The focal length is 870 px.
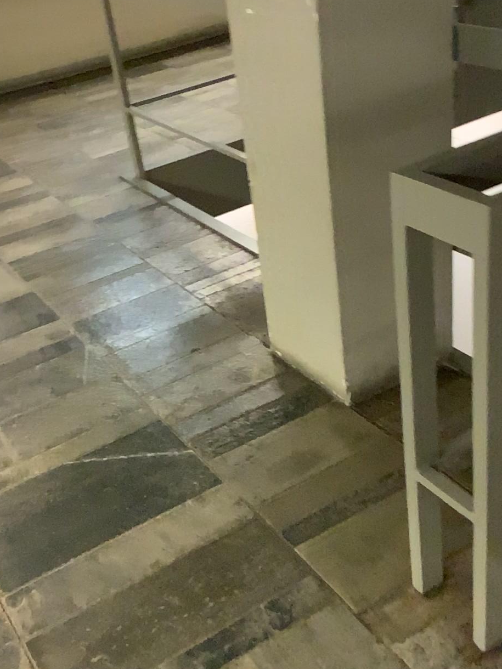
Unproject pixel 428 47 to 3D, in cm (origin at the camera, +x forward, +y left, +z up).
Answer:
(205, -41, 67)

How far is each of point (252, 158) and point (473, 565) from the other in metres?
1.27

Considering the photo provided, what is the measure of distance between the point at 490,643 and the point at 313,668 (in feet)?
1.09

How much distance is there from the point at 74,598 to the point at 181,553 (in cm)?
25

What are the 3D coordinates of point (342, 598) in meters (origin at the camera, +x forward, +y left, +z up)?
(1.79, -0.19, -0.54)

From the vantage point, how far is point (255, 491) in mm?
2090

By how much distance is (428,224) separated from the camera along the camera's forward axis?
4.30 feet

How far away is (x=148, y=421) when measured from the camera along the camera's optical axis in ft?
7.87

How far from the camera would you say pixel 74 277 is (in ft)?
10.7

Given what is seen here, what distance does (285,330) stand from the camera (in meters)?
2.50

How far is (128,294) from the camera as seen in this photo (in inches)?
121

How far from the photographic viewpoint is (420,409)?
1.60m

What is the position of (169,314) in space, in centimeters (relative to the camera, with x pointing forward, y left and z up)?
(292, 27, 7)

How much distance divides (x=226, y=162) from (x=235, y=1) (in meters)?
2.23

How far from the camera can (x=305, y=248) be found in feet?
7.33

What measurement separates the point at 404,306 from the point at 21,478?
1222 mm

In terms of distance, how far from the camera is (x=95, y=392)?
8.39 ft

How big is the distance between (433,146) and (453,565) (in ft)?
3.28
